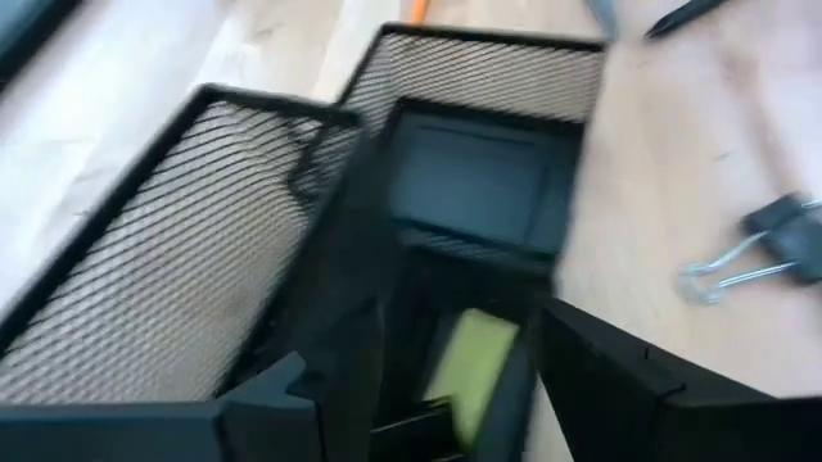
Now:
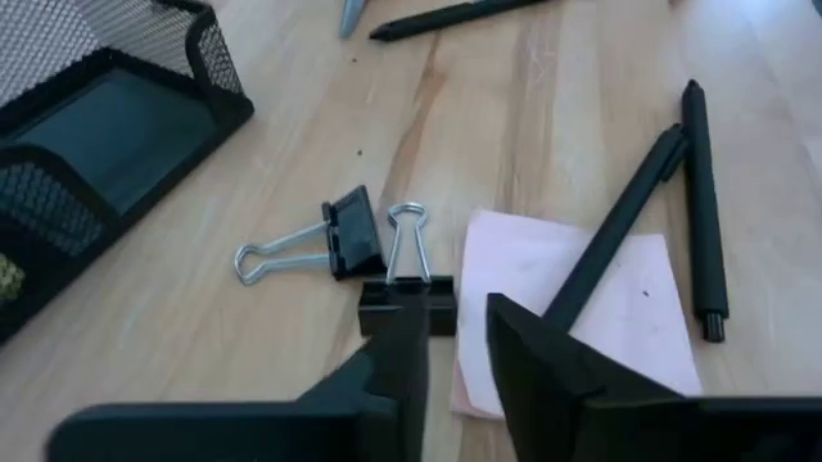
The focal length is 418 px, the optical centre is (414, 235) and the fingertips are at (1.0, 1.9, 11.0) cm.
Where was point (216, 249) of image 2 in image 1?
[651, 276]
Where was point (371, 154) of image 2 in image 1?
[732, 156]
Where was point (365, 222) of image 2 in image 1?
[814, 227]
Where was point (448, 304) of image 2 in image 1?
out of view
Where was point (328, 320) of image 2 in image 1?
[813, 325]
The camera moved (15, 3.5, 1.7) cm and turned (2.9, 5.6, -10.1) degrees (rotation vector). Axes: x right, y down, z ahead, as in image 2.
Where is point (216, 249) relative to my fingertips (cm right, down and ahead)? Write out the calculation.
Match in image 1: (651, 276)
Lens distortion: small
Corrected for the turn = (651, 276) rotated by (-2.9, -5.6, 10.1) degrees = (590, 331)
Disparity in x = 590 - 216 = 374 px
Pixels from centre = 590 - 414 = 176 px
Depth = (focal length × move right - pixels from centre × move ahead) / disparity = (418 × 15 - 176 × 1.7) / 374 = (6270 - 299.2) / 374 = 5970.8 / 374 = 16.0 cm
Right of the camera = (x - centre x) × depth / focal length = (216 - 414) × 16.0 / 418 = -7.6 cm
Down from the camera = (y - centre y) × depth / focal length = (249 - 235) × 16.0 / 418 = 0.5 cm
From the fingertips = (right, down, depth) - fingertips = (-7.6, 0.5, 16.0) - (1.0, 1.9, 11.0) = (-8.6, -1.4, 5.0) cm
Would closing now pinch that exact spot? no
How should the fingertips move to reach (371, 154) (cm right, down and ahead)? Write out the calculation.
Match in image 1: (732, 156)
Lens distortion: small
Corrected for the turn = (732, 156) rotated by (-2.9, -5.6, 10.1) degrees = (677, 231)
Disparity in x = 677 - 371 = 306 px
Pixels from centre = 677 - 414 = 263 px
Depth = (focal length × move right - pixels from centre × move ahead) / disparity = (418 × 15 - 263 × 1.7) / 306 = (6270 - 447.1) / 306 = 5822.9 / 306 = 19.0 cm
Right of the camera = (x - centre x) × depth / focal length = (371 - 414) × 19.0 / 418 = -2.0 cm
Down from the camera = (y - centre y) × depth / focal length = (154 - 235) × 19.0 / 418 = -3.7 cm
From the fingertips = (right, down, depth) - fingertips = (-2.0, -3.7, 19.0) - (1.0, 1.9, 11.0) = (-3.0, -5.6, 8.0) cm
Would closing now pinch that exact spot? no
